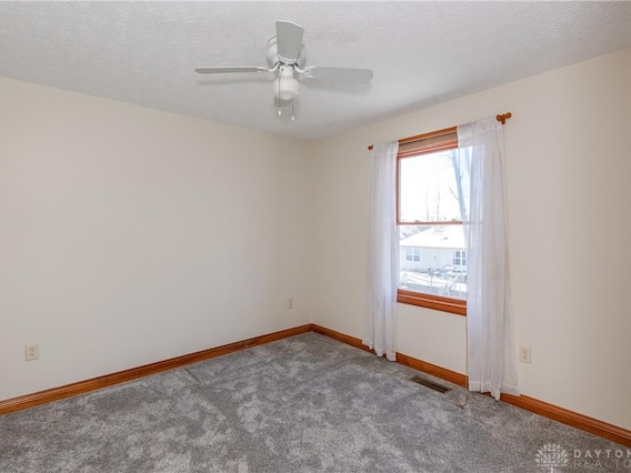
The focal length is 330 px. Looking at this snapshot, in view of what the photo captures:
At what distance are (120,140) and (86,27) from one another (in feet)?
3.93

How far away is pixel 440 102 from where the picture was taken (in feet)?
9.71

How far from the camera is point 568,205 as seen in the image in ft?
7.62

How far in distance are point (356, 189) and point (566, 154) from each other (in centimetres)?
190

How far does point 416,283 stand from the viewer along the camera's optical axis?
3255mm

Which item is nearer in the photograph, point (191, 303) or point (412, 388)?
point (412, 388)

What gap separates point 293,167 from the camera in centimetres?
412

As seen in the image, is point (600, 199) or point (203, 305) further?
point (203, 305)

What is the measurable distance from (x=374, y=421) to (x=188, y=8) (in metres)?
2.71

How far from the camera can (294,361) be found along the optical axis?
10.7 ft

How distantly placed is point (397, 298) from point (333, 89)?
2039mm

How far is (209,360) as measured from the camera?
3281 millimetres

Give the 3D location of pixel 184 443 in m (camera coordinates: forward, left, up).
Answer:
(2.01, 0.81, -1.28)

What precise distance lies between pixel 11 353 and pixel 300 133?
3307 mm

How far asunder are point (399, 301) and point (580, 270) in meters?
1.47

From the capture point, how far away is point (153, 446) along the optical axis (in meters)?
1.97

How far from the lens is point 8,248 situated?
2.34 meters

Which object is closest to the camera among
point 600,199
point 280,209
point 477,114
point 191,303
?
point 600,199

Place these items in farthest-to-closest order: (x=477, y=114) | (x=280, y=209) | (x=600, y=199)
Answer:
(x=280, y=209)
(x=477, y=114)
(x=600, y=199)

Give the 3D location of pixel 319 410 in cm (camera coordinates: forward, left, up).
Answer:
(241, -3, -127)

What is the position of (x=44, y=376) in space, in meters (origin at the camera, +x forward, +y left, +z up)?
(2.46, 2.09, -1.09)

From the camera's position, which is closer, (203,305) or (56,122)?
(56,122)

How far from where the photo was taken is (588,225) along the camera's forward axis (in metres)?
2.24
